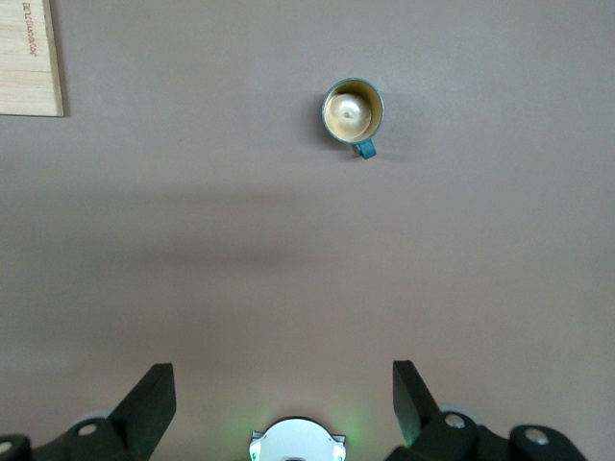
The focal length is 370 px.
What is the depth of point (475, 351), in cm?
67.1
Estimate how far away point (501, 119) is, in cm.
56.4
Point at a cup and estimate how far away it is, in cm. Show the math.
Pixel: (353, 106)
Edge pixels: (346, 143), (359, 79)
Apparent size = sqrt((359 - 346)**2 + (143 - 79)**2) = 65 px
Real size ~ 9.2 cm
Distance from the camera = focal length * real size / apparent size = 370 * 9.2 / 65 = 52.4 cm
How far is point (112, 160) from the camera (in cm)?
60.5
